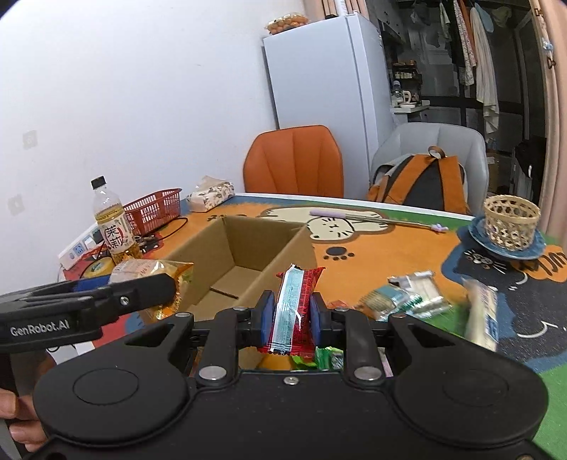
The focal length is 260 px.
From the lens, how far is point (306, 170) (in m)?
1.238

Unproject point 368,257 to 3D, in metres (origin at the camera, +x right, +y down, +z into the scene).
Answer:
(0.131, 0.041, 0.438)

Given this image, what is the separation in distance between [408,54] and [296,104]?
96.26 inches

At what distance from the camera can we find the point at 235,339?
0.073m

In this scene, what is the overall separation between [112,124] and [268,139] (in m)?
0.755

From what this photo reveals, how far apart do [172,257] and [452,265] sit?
0.425m

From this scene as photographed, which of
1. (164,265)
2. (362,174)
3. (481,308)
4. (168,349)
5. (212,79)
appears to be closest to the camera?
(168,349)

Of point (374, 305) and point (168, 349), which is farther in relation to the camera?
point (374, 305)

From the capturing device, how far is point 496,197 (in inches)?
15.32

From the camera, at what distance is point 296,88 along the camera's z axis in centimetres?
119.0

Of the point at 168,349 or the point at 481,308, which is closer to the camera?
the point at 168,349

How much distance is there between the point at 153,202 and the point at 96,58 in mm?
602

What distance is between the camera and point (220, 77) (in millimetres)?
1028

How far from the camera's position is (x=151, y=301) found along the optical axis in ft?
0.450

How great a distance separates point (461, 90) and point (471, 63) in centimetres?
83.4

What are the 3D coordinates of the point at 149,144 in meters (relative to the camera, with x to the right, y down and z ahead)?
(-0.525, -0.331, 0.846)

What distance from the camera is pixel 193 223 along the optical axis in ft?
2.344

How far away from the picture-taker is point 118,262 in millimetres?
463

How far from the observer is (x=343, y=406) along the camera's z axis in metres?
0.046

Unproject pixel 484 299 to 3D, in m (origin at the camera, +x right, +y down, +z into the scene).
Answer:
(0.229, 0.078, 0.244)

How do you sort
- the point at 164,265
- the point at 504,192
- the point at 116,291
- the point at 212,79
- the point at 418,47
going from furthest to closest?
the point at 418,47 → the point at 504,192 → the point at 212,79 → the point at 164,265 → the point at 116,291

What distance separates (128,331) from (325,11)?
1.889 m

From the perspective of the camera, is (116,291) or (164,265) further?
(164,265)
